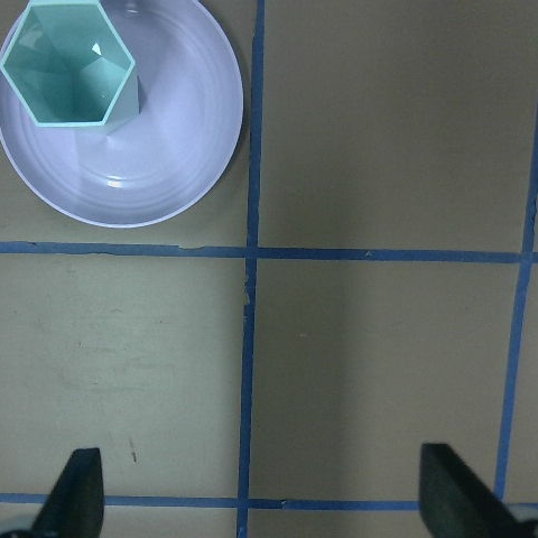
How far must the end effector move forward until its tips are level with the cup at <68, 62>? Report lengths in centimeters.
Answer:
Still 27.1 cm.
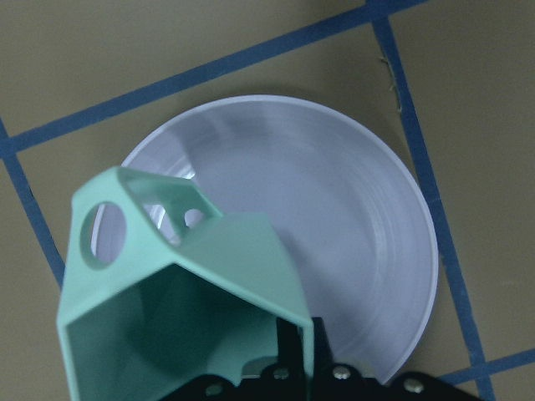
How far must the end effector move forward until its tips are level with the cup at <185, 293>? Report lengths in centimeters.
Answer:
Still 5.0 cm.
